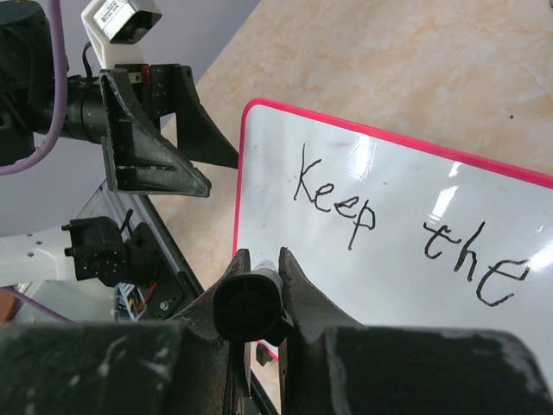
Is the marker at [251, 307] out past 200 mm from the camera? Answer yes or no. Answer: no
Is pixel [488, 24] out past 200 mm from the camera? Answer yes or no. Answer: yes
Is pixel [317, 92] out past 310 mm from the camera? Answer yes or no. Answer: yes
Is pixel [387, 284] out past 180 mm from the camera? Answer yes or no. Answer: yes
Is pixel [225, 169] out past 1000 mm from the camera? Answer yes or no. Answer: no
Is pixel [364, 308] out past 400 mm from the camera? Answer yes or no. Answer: no
